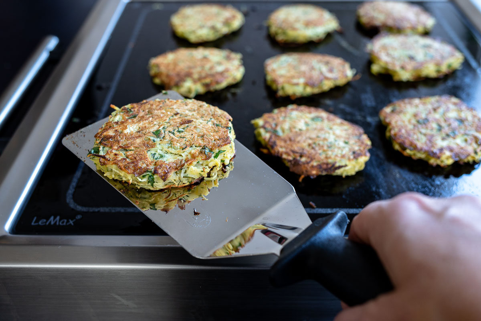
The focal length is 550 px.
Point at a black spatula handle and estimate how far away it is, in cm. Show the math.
Position in the image: (332, 262)
Opposite edges: (283, 248), (390, 281)
Apparent span = sqrt((390 - 283)^2 + (281 - 248)^2) = 112 px
Physical span: about 5.4 cm
Depth = focal length * physical span / apparent span = 550 * 5.4 / 112 = 26.5 cm
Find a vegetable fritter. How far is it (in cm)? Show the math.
Position in the image: (313, 141)
Opposite edges: (251, 122), (368, 157)
Apparent span = sqrt((368 - 251)^2 + (157 - 122)^2) = 122 px
Physical span: about 9.3 cm
Depth = focal length * physical span / apparent span = 550 * 9.3 / 122 = 41.9 cm
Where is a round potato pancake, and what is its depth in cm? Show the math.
Position in the image: (164, 144)
Opposite edges: (90, 151), (235, 137)
Apparent span = sqrt((235 - 90)^2 + (151 - 137)^2) = 146 px
Physical span: about 9.1 cm
Depth = focal length * physical span / apparent span = 550 * 9.1 / 146 = 34.3 cm
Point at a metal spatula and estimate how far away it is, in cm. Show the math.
Position in the image: (276, 223)
Opposite edges: (67, 137), (391, 286)
Apparent span = sqrt((391 - 67)^2 + (286 - 137)^2) = 357 px
Physical span: about 20.0 cm
Depth = focal length * physical span / apparent span = 550 * 20.0 / 357 = 30.8 cm
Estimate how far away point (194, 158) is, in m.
0.335
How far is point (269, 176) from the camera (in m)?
0.344
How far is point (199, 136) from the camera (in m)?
0.347
